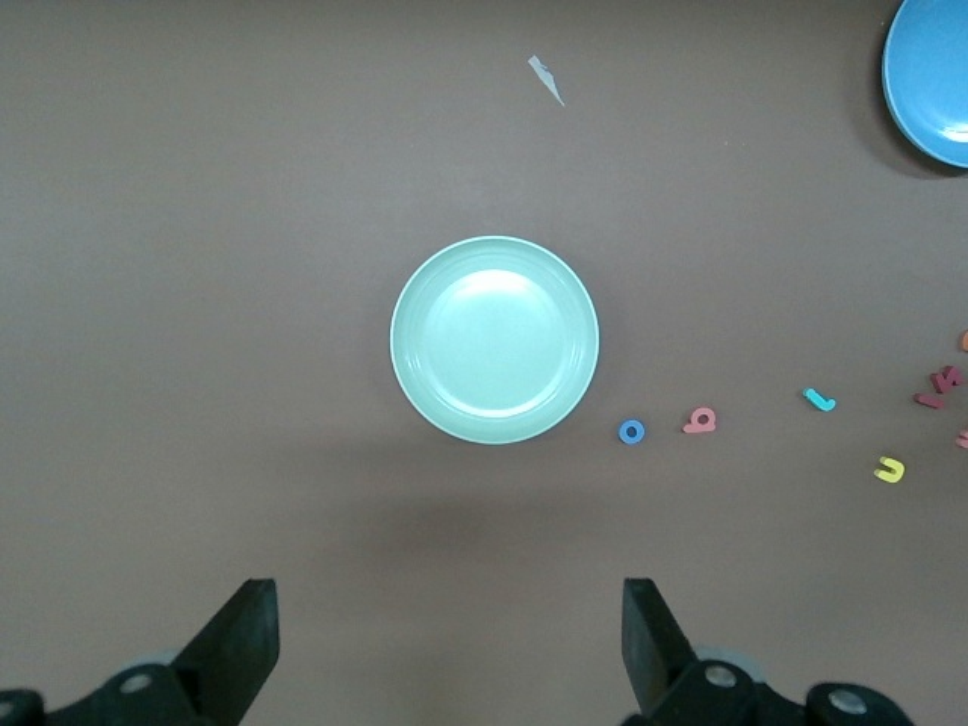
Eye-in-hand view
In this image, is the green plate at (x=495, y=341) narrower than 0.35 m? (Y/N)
Y
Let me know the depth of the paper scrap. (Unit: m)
Approx. 0.553 m
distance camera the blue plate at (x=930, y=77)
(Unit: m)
Approx. 0.554 m
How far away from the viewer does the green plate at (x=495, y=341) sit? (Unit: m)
Approx. 0.574 m
